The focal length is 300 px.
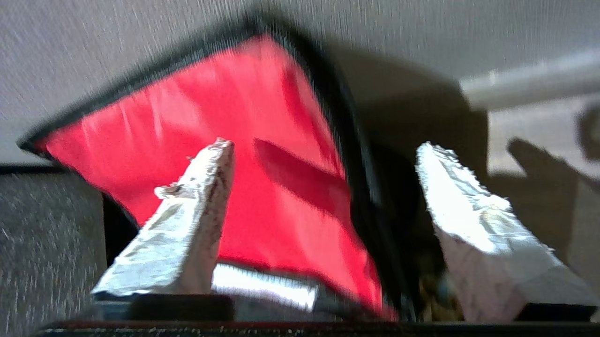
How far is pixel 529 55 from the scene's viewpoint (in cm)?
21.6

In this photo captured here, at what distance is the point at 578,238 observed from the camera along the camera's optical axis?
0.26 metres

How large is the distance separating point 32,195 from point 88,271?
6.17 inches

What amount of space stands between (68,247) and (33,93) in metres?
0.38

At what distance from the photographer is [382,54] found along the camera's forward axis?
0.690ft

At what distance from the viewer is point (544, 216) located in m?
0.26

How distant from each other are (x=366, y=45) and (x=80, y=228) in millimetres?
573

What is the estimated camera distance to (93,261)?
53.9 centimetres

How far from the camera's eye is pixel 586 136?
0.24m

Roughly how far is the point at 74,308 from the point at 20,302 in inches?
2.92

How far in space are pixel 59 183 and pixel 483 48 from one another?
62.4cm

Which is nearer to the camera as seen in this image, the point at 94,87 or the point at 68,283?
the point at 94,87

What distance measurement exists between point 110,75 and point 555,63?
0.33 m

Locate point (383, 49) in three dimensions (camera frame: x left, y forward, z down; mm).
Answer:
(-56, 204, -82)

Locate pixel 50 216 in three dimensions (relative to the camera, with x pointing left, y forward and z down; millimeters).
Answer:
(414, 498, 75)

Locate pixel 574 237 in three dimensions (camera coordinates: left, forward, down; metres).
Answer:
(-0.235, 0.257, 0.057)

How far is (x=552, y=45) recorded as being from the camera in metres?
0.20

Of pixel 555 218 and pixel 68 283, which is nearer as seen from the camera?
pixel 555 218

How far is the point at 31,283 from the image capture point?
472mm

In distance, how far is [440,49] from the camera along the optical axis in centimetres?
20.7
